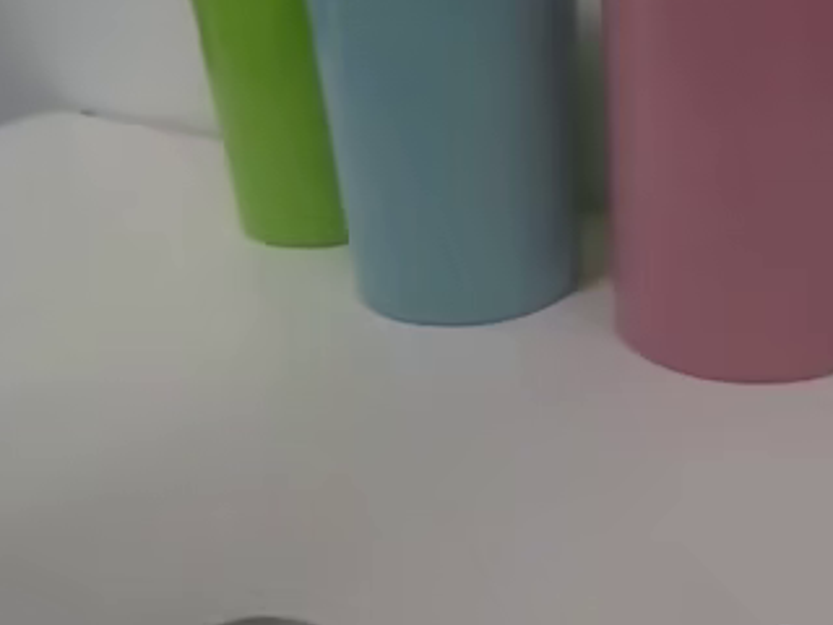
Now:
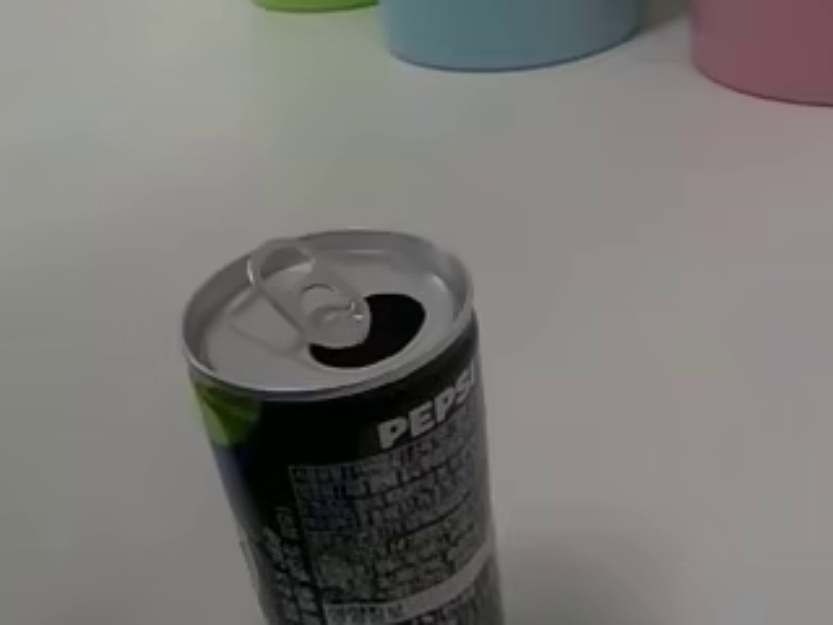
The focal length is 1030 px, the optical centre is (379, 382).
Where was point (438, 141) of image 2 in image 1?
[391, 399]
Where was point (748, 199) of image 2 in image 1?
[644, 477]
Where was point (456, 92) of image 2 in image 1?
[412, 345]
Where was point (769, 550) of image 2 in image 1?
out of view
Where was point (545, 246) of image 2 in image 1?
[470, 518]
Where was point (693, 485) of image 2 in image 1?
out of view
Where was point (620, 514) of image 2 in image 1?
out of view
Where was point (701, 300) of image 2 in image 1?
[592, 581]
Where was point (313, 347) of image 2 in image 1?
out of view
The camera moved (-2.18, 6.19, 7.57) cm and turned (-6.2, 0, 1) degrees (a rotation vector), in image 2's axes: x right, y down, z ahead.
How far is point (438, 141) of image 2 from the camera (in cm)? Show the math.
Same point in image 1: (391, 399)
Lens distortion: small
Without the rotation = (391, 399) rotated by (6.2, 0, -1) degrees = (390, 287)
Disparity in y = 287 - 141 = 146 px
Pixels from centre = 287 - 382 = -95 px
Depth = (focal length * move down - pixels from centre * move ahead) / disparity = (1030 * 6.19 - (-95) * 7.57) / 146 = (6375.7 - (-719.15)) / 146 = 7094.85 / 146 = 48.6 cm
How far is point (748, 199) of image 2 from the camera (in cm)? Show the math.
Same point in image 1: (644, 477)
Lens distortion: small
Without the rotation = (644, 477) rotated by (6.2, 0, -1) degrees = (644, 361)
Disparity in y = 361 - 199 = 162 px
Pixels from centre = 361 - 382 = -21 px
Depth = (focal length * move down - pixels from centre * move ahead) / disparity = (1030 * 6.19 - (-21) * 7.57) / 162 = (6375.7 - (-158.97)) / 162 = 6534.67 / 162 = 40.3 cm
